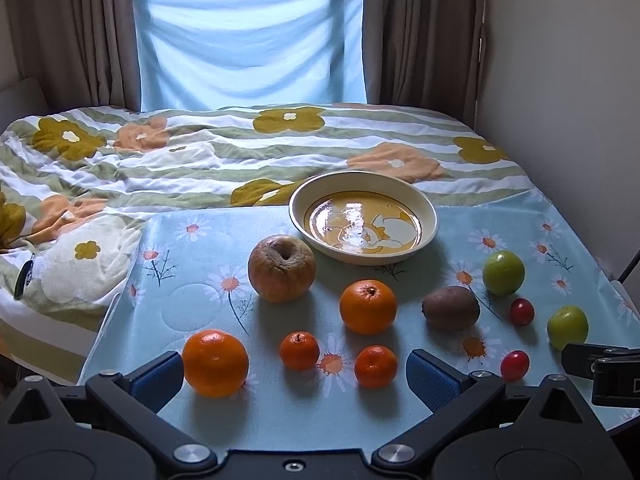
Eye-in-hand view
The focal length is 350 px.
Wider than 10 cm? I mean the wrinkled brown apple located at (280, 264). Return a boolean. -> false
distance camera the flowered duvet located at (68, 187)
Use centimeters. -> 94.0 cm
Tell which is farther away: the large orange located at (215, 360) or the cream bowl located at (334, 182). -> the cream bowl
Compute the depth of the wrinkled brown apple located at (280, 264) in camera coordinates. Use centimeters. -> 34.1 cm
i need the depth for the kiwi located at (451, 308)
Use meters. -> 0.329 m
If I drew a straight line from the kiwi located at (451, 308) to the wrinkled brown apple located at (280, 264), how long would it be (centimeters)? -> 18.0 cm
